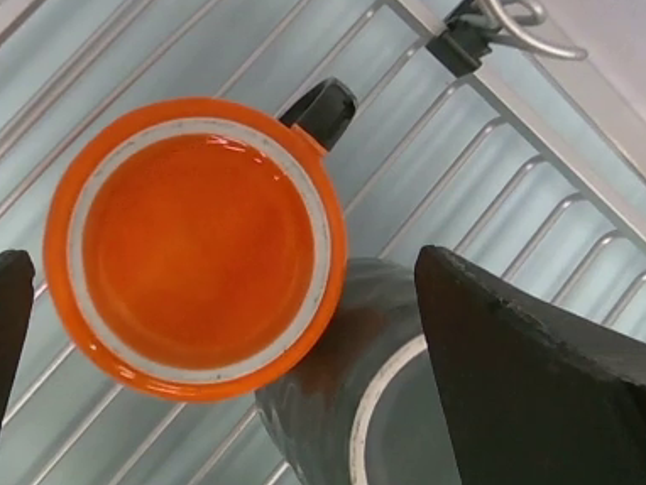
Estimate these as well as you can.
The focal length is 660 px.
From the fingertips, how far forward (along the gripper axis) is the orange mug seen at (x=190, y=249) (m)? Roughly 0.019 metres.
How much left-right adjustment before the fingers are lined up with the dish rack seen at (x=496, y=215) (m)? 0.132 metres to the right, more or less.
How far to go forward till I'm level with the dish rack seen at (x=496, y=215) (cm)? Still 11.1 centimetres.
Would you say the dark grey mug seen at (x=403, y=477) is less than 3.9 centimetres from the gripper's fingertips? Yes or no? No.
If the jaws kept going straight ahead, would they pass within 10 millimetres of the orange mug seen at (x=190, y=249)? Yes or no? No.
